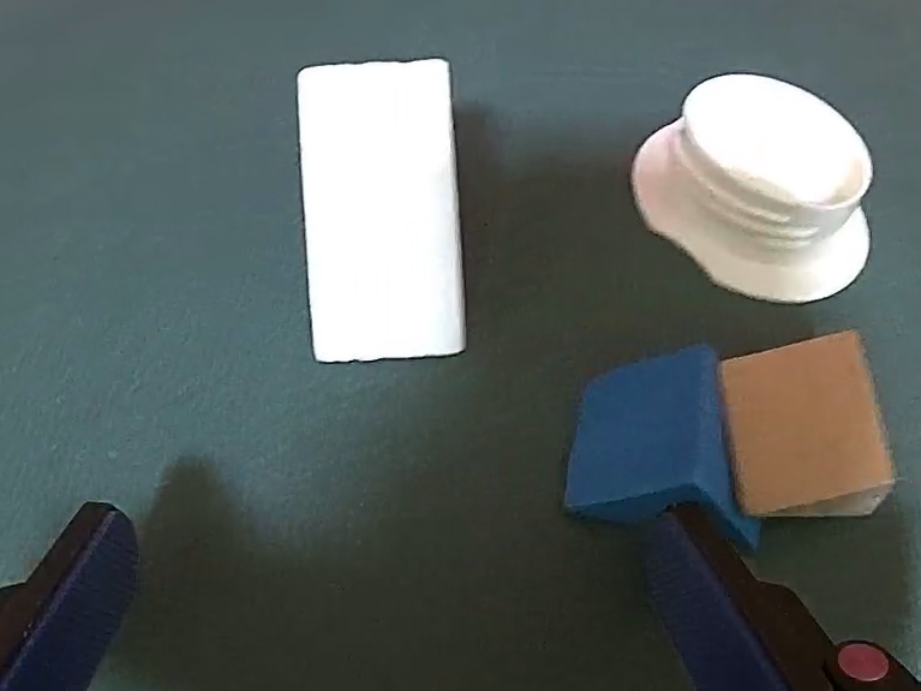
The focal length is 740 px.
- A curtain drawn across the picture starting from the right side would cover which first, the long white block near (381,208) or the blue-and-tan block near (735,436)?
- The blue-and-tan block.
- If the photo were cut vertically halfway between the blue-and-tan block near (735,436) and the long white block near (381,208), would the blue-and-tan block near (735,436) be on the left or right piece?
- Right.
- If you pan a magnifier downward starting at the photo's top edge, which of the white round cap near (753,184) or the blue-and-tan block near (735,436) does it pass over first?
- The white round cap.
